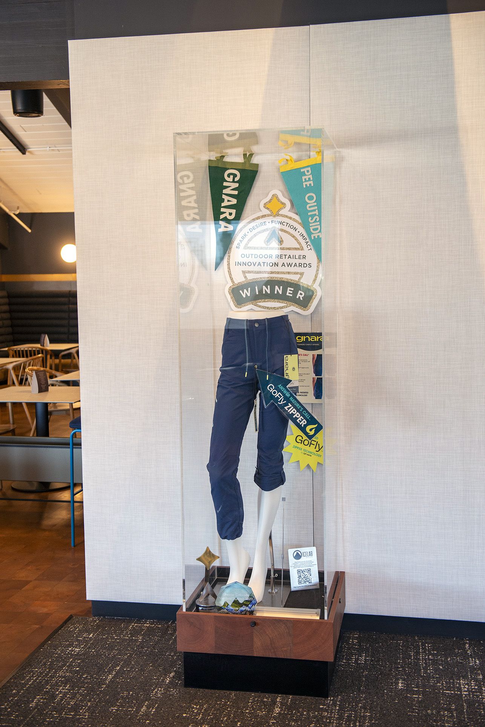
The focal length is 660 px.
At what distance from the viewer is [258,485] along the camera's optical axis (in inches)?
103

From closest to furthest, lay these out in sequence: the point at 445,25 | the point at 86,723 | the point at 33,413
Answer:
the point at 86,723 → the point at 445,25 → the point at 33,413

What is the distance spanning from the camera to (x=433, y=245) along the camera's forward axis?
2752mm

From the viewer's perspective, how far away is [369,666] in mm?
2596

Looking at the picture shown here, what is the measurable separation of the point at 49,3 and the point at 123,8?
403mm

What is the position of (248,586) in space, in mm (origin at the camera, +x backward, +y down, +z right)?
(-2535, 852, 24)

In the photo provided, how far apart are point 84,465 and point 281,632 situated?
4.01 ft

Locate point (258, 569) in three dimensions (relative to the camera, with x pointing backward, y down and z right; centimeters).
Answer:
(-260, 81, 6)

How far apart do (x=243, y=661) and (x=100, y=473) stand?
1.09 metres

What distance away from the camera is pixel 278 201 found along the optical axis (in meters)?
2.43

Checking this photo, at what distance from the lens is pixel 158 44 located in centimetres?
289

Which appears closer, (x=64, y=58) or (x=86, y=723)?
(x=86, y=723)

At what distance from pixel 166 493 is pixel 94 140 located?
1624 millimetres

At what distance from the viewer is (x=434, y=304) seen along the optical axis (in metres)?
2.77

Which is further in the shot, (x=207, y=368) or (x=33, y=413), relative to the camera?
(x=33, y=413)

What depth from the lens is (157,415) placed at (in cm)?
302

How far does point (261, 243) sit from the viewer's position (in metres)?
2.43

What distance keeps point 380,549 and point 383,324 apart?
97cm

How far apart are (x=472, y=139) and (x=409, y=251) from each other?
51cm

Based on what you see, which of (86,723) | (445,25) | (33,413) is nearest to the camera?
(86,723)

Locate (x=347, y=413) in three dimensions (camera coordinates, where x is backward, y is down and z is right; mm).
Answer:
(-2867, 218, 457)

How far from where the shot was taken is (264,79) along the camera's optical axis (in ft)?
9.25

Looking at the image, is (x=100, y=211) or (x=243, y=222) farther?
(x=100, y=211)
